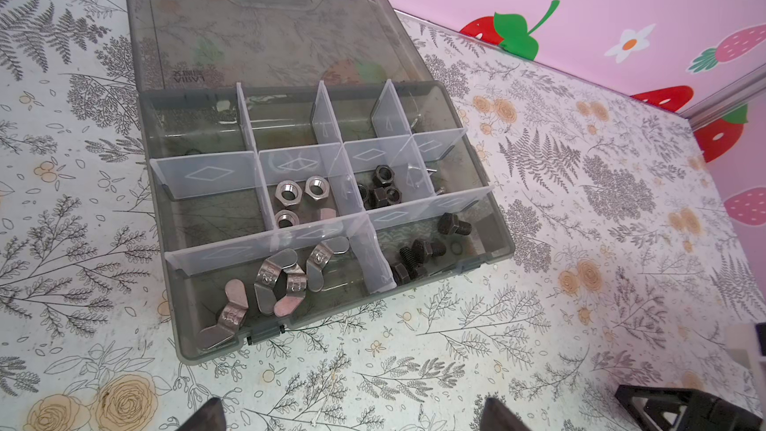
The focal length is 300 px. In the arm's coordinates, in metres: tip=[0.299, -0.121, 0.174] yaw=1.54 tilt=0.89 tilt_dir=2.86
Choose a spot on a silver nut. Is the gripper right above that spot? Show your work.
Silver nut: at (288, 191)
Where the gripper would land: (297, 385)
Error right in the picture: about -0.021 m
Error up in the picture: about 0.159 m
Picture right, in the arm's axes = (cos(yaw), sin(yaw)) = (cos(1.54), sin(1.54)) = (0.031, 1.000)
Picture up, in the arm's axes = (-sin(yaw), cos(yaw)) = (-1.000, 0.031)
Move = error right * picture right + error up * picture up = -0.021 * (0.031, 1.000) + 0.159 * (-1.000, 0.031) = (-0.160, -0.016) m
New position = tip + move = (0.299, -0.121) + (-0.160, -0.016) = (0.139, -0.137) m
Length of the move = sqrt((-0.160)^2 + (-0.016)^2) = 0.161 m
Lined up (within 0.02 m)? 0.161 >= 0.02, so no
